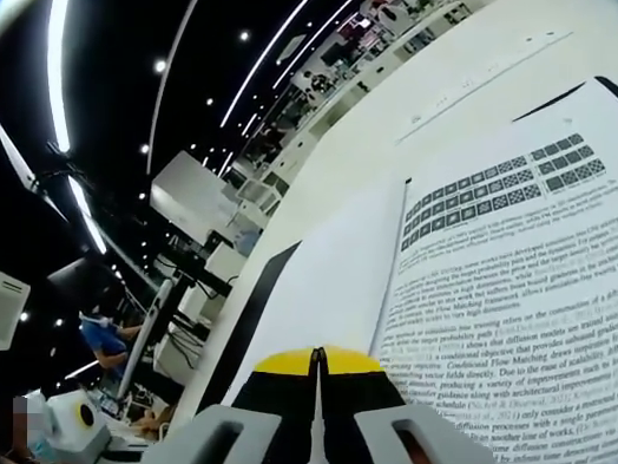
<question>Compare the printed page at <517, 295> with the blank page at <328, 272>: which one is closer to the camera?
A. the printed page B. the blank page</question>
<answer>A. the printed page</answer>
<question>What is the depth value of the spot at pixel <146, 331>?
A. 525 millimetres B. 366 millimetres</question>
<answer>B. 366 millimetres</answer>
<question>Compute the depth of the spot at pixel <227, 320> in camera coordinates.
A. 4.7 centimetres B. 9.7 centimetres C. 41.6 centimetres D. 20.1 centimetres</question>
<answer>C. 41.6 centimetres</answer>
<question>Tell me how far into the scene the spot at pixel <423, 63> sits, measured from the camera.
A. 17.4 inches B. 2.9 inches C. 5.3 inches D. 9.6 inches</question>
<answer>A. 17.4 inches</answer>
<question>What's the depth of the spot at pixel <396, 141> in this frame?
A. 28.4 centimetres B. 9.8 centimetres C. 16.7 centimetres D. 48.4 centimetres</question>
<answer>A. 28.4 centimetres</answer>
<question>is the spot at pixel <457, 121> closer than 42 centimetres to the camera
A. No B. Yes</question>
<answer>B. Yes</answer>
